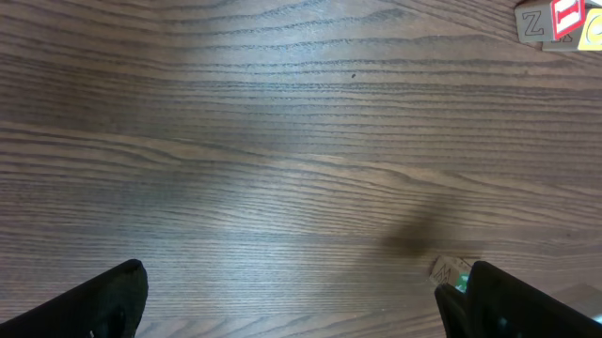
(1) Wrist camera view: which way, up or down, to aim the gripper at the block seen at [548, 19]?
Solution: up
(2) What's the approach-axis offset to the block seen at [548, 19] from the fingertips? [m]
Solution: 0.186
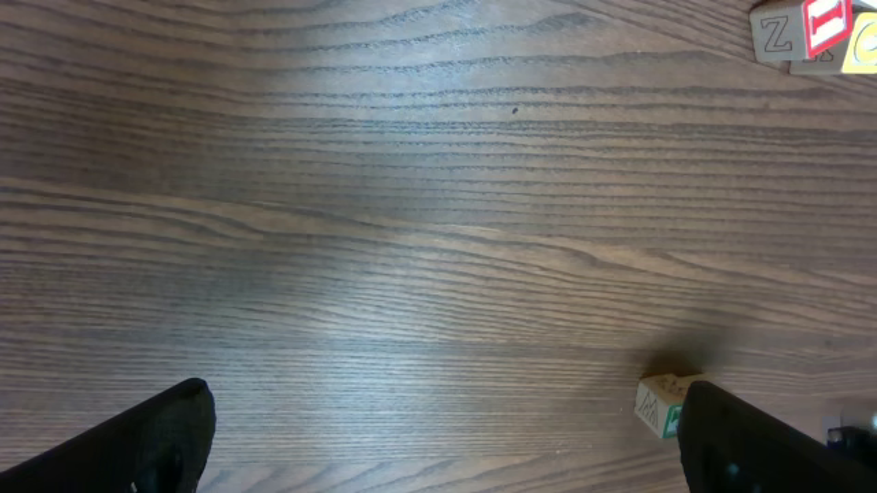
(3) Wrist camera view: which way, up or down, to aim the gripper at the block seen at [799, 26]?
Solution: up
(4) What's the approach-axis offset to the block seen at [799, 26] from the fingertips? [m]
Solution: 0.185
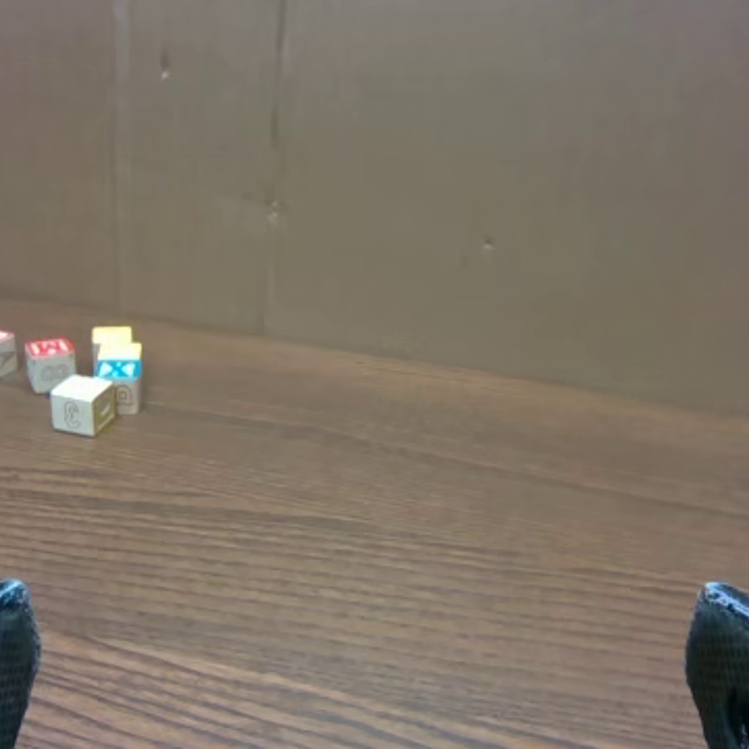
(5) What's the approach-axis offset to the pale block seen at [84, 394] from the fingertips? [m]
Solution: 0.331
